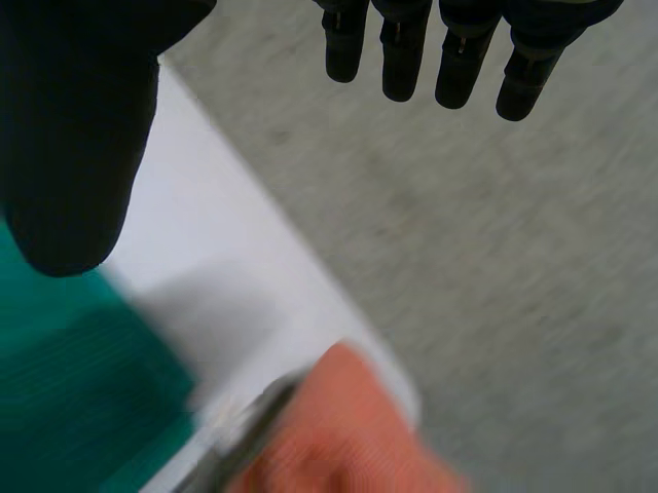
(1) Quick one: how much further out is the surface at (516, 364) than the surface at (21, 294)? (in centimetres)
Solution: 34.4 centimeters
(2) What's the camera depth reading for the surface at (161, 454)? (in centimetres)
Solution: 24.1 centimeters
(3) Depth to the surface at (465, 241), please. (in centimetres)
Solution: 55.8 centimeters
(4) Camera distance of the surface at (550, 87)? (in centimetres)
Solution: 48.9 centimeters
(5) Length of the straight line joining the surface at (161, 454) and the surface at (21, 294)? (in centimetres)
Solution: 12.5 centimeters
